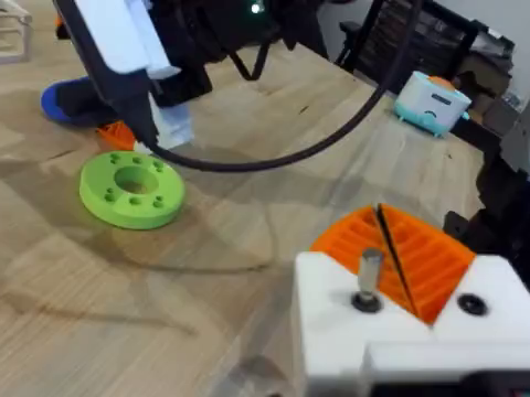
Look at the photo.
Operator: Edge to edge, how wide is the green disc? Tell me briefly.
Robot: The span of the green disc from edge to edge is 8.4 centimeters.
